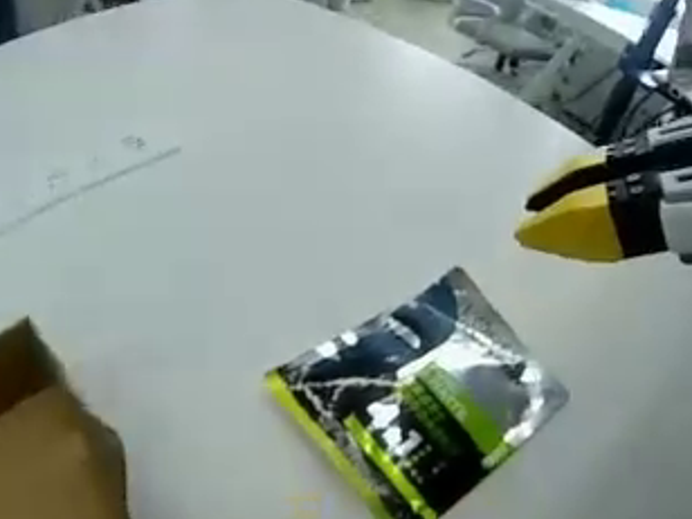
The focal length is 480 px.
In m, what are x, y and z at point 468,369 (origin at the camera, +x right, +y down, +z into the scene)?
(0.076, 0.067, 0.282)

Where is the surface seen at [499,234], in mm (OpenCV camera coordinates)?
(129, -23, 386)

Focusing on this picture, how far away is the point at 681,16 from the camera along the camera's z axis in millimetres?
516

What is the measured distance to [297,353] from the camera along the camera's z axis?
0.909 feet

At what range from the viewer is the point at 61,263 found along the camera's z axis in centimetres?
30.3

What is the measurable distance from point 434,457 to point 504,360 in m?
0.09

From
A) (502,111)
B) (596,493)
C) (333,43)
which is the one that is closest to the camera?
(596,493)

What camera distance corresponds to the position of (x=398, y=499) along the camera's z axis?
21.7cm

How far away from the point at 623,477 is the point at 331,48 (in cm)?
64.1

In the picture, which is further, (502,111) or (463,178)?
(502,111)

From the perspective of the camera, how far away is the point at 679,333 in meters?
0.34

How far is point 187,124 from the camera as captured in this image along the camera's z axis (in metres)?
0.45

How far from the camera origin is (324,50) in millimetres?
641

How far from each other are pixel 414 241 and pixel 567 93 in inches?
99.25

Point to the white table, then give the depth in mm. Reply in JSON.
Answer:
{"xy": [196, 111], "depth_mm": 472}

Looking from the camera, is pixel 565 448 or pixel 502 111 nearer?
pixel 565 448

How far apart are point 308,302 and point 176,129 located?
255mm

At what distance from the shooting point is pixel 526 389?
0.28m
